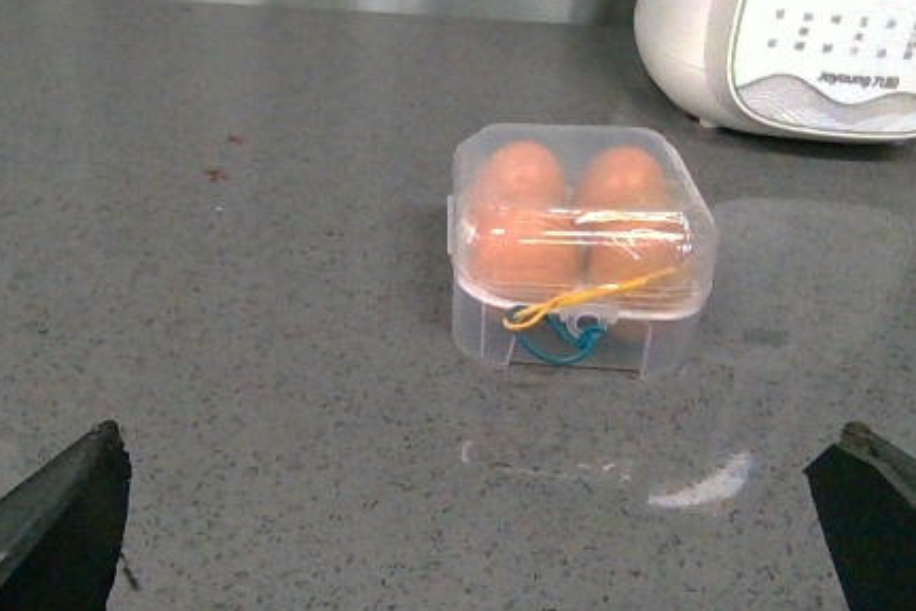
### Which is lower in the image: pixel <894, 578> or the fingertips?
Pixel <894, 578> is lower in the image.

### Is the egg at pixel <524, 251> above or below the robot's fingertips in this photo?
In the photo, the egg at pixel <524, 251> is above the robot's fingertips.

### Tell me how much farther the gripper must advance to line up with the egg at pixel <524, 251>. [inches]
That'd be 7.7 in.

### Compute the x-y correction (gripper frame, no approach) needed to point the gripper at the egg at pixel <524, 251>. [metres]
You'd move 0.040 m to the right and 0.078 m down.

